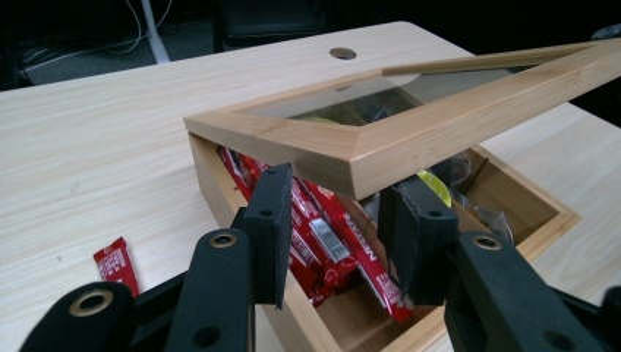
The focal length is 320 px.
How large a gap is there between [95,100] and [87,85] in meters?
0.042

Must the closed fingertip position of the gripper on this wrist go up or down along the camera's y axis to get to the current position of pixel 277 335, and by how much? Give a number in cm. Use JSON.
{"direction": "down", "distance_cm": 10.7}

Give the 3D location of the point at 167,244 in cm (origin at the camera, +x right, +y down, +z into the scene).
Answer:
(-12.5, 5.9, 27.8)

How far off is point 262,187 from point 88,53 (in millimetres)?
2255

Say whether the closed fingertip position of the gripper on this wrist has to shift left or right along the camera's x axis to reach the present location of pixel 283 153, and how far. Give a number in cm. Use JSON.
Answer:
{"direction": "left", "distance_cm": 2.0}

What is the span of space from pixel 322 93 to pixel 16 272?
293 millimetres

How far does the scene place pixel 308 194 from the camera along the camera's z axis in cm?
24.0

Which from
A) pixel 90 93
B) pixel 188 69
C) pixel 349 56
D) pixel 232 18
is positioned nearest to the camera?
pixel 90 93

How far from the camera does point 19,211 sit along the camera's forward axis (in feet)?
0.937

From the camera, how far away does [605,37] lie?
217mm

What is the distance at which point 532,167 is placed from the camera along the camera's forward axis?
399 millimetres

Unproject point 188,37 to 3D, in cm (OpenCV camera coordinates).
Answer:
(-81.3, -92.3, 210.2)

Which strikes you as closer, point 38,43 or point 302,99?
point 302,99

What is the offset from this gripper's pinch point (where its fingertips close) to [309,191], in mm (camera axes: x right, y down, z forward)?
(-10, 4, 125)

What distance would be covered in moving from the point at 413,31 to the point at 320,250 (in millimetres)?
640

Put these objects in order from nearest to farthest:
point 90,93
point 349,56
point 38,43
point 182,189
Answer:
point 182,189 → point 90,93 → point 349,56 → point 38,43

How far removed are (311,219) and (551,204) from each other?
0.191 meters

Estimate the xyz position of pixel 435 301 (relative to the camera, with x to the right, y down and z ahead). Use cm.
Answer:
(3.0, 3.0, 7.7)

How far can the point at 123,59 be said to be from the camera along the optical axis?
5.920ft

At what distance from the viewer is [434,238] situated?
0.233ft

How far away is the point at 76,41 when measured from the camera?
186.8cm

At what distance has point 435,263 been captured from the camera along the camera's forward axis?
0.073 m

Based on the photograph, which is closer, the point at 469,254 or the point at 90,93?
the point at 469,254

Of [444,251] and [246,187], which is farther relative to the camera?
[246,187]

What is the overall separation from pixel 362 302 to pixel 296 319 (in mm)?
95

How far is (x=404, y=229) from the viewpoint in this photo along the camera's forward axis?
0.080 m

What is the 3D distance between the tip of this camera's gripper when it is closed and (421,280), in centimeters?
4.5
